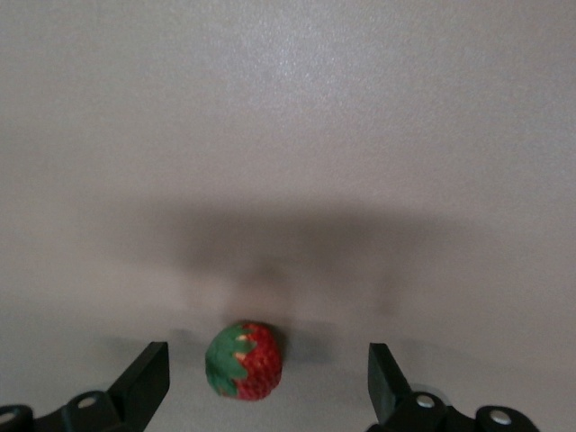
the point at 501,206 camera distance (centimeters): 14.4
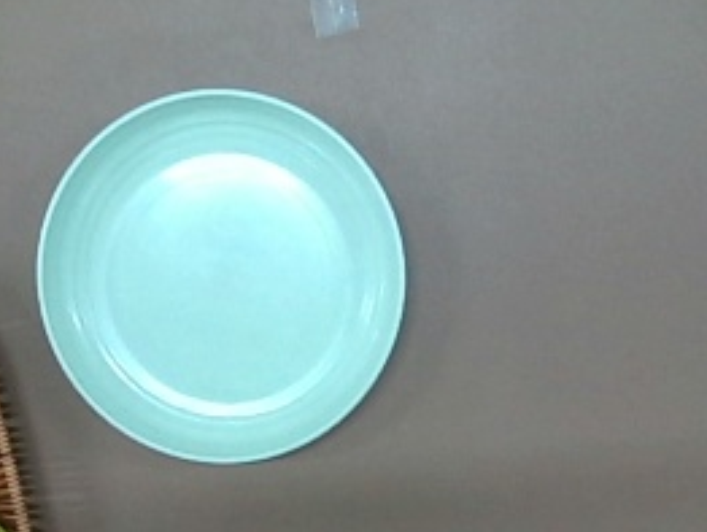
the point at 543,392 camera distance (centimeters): 58.3
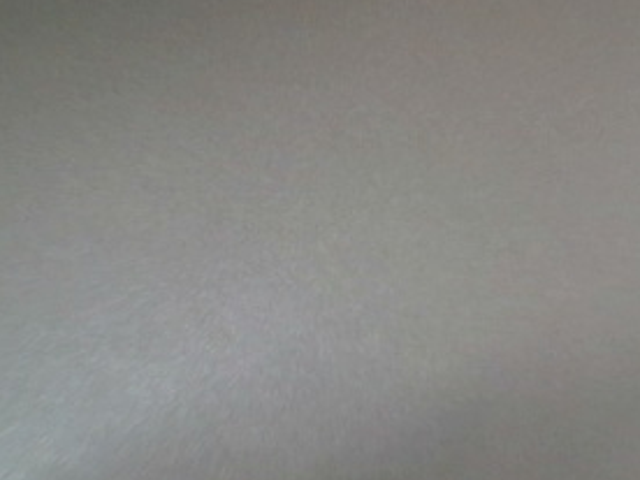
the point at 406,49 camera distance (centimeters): 25.2
